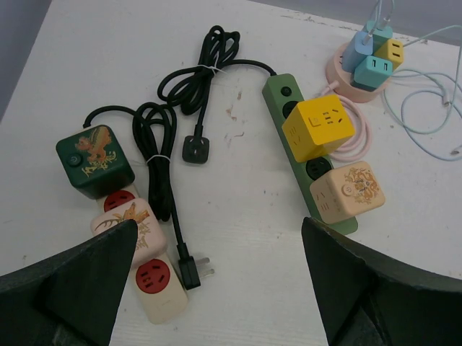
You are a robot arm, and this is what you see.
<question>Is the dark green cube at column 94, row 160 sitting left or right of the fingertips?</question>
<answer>Left, no doubt.</answer>
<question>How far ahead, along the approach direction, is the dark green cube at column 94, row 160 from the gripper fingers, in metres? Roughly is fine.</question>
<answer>0.12m or so.</answer>
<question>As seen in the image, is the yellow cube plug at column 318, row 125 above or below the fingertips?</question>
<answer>In the image, the yellow cube plug at column 318, row 125 is above the fingertips.</answer>
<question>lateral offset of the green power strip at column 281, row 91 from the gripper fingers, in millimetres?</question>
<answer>78mm to the right, approximately.</answer>
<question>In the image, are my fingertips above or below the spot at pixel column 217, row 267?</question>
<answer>In the image, the fingertips are above the spot at pixel column 217, row 267.</answer>
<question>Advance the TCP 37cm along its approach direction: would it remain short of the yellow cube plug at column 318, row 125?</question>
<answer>No</answer>
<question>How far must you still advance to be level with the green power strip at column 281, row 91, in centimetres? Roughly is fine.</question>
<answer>I'd say 28cm.</answer>
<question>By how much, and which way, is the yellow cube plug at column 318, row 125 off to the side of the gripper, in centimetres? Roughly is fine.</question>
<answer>Looks like 11cm to the right.</answer>
